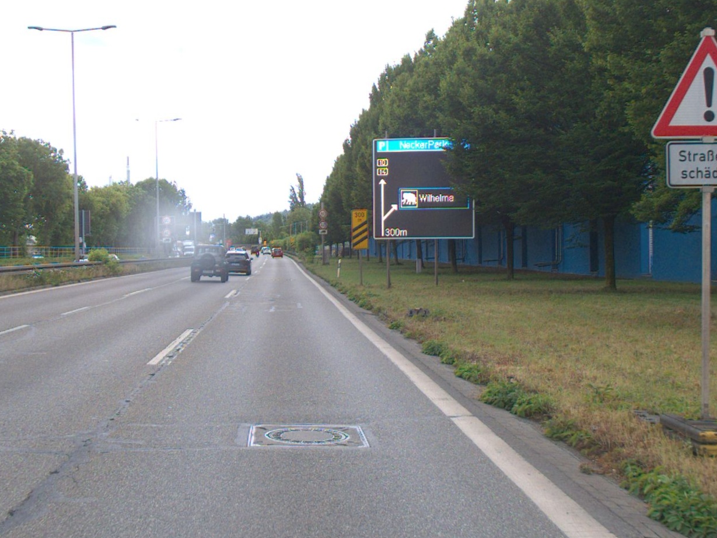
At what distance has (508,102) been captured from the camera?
27775mm

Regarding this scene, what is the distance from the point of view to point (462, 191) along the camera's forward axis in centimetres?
3114

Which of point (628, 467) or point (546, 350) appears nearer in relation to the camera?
point (628, 467)

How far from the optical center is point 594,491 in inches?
248

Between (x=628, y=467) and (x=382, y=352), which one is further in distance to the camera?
(x=382, y=352)

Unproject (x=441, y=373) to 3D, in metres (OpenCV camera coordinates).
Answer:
(1.05, 1.26, 12.04)

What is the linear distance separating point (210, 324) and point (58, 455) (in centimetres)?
1258

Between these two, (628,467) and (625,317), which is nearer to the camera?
(628,467)

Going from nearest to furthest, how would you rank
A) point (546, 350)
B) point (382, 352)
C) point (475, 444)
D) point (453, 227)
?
point (475, 444) → point (546, 350) → point (382, 352) → point (453, 227)

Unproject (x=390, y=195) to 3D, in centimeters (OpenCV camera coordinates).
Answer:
(118, -257, 3483)

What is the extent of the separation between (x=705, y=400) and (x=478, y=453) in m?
2.71

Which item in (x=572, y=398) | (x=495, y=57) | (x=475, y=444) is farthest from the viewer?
(x=495, y=57)

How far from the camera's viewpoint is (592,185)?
26.7m

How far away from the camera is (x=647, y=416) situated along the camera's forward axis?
7708 millimetres

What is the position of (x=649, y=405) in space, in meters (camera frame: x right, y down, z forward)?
(2.61, 1.17, 8.67)

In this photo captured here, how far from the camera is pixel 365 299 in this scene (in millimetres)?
27689

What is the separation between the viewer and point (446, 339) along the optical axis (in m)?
14.8

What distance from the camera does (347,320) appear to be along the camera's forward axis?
69.0ft

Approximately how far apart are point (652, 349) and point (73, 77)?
1451 inches

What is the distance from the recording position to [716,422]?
694 centimetres

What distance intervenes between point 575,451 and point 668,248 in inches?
1263

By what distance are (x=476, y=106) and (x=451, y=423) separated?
2068 cm

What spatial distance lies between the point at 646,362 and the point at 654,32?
9.03 m
